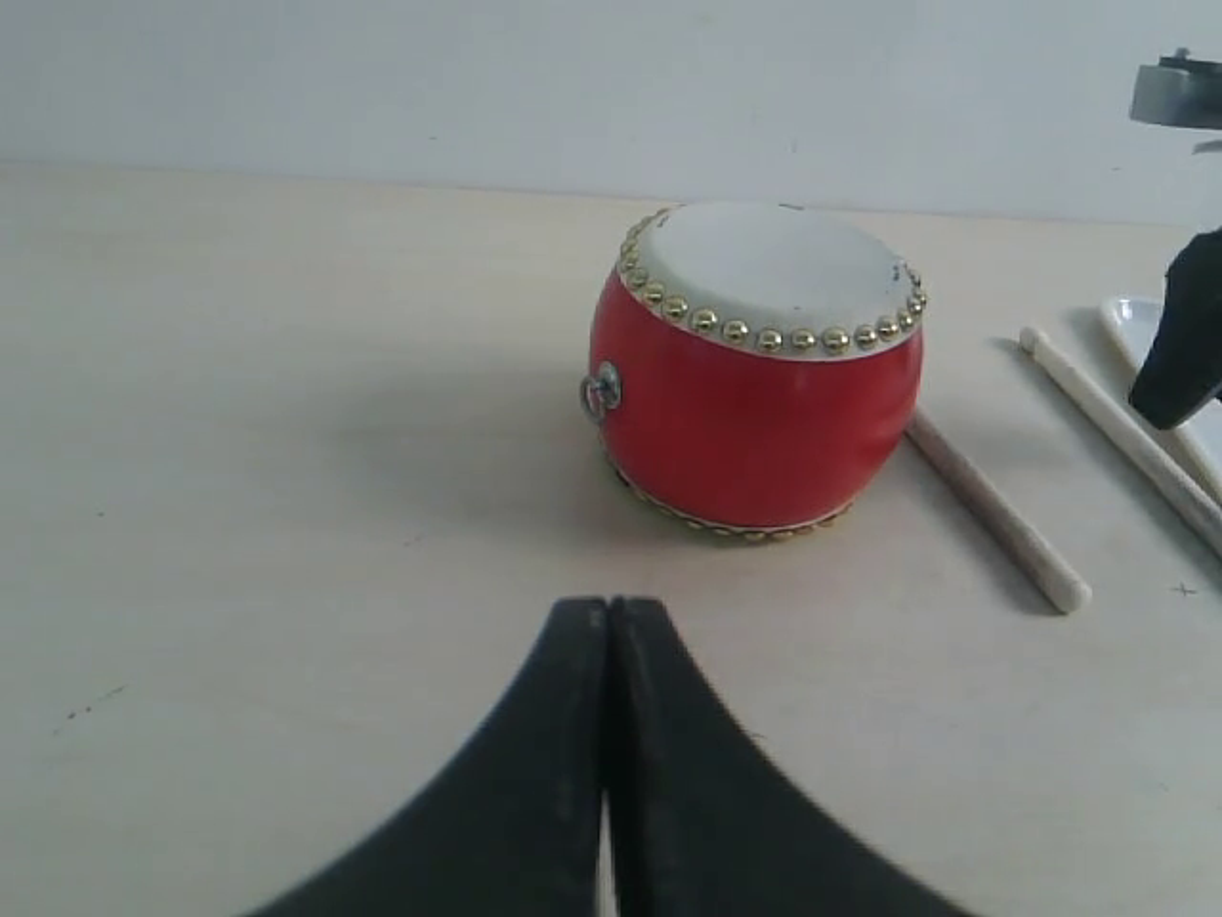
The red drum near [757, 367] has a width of 13.4 cm.
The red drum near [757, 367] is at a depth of 34.1 cm.
